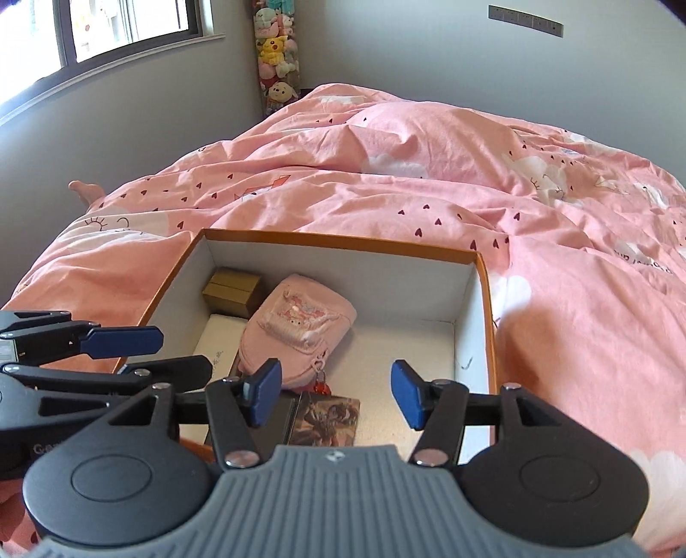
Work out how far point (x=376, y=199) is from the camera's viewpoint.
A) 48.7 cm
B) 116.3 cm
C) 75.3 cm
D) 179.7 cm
A) 48.7 cm
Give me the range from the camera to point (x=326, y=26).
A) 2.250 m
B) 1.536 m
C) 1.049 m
B) 1.536 m
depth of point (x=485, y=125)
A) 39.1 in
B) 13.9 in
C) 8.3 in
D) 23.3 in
D) 23.3 in
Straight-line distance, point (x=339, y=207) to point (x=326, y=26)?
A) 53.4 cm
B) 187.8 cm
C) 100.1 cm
B) 187.8 cm
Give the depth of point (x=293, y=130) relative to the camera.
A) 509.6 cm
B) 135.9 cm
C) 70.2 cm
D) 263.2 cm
C) 70.2 cm
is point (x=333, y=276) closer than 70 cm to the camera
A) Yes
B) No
A) Yes
